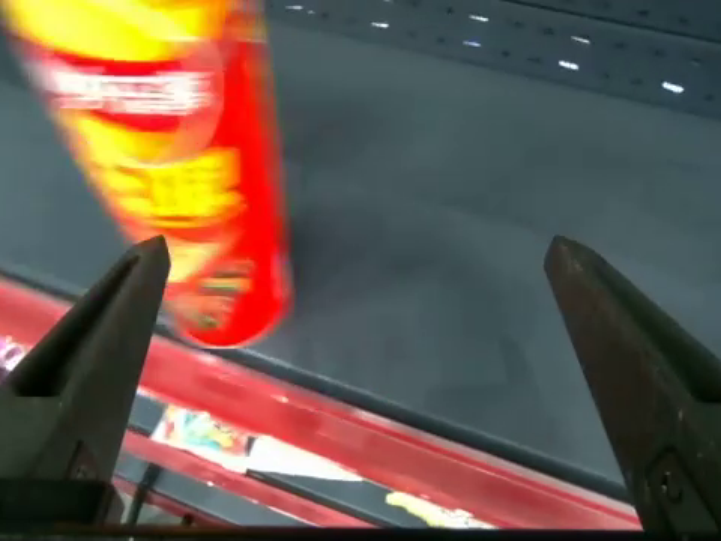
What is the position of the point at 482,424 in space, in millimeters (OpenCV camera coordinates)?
(56, 72, 235)

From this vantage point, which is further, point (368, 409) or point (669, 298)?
point (669, 298)

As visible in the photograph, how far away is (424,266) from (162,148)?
0.651 ft

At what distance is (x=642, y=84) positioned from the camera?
0.376m

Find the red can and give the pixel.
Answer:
[184, 166]

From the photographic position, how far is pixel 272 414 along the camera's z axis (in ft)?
0.755

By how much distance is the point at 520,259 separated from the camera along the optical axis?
0.295 m

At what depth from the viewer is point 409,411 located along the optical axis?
0.770 ft

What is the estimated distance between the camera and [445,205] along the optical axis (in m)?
0.312

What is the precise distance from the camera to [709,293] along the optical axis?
296mm

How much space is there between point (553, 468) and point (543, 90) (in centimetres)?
27.7

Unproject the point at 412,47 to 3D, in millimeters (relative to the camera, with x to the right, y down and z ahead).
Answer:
(40, -177, 395)

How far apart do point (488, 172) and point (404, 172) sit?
0.056 metres

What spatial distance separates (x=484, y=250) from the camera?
0.970ft

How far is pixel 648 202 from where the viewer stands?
33.1cm

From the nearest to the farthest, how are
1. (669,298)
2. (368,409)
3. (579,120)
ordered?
(368,409)
(669,298)
(579,120)

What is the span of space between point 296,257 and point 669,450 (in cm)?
21.5

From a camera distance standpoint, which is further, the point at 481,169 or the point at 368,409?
the point at 481,169
